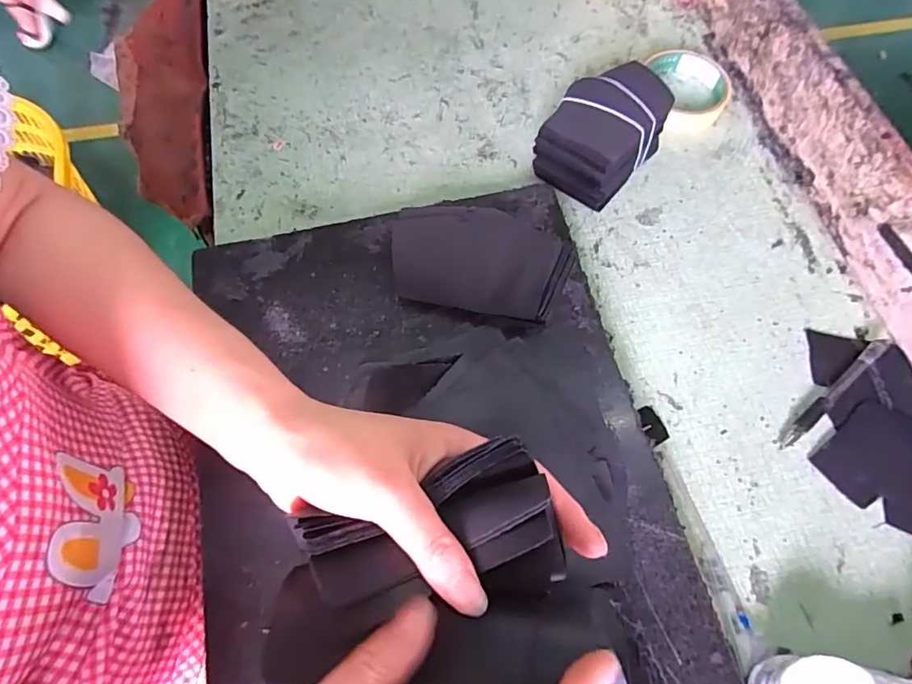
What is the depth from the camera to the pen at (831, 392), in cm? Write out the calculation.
Edges: (886, 338), (779, 448)
Real size across the view: about 11.4 cm
Apparent size = sqrt((886 - 779)^2 + (448 - 338)^2) = 153 px
Focal length: about 510 px
Distance from the camera = focal length * real size / apparent size = 510 * 11.4 / 153 = 38.0 cm
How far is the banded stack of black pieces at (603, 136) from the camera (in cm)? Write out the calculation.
Edges: (647, 66), (560, 192)
Real size across the view: about 13.6 cm
Apparent size = sqrt((647 - 560)^2 + (192 - 66)^2) = 153 px
Distance from the camera = focal length * real size / apparent size = 510 * 13.6 / 153 = 45.3 cm
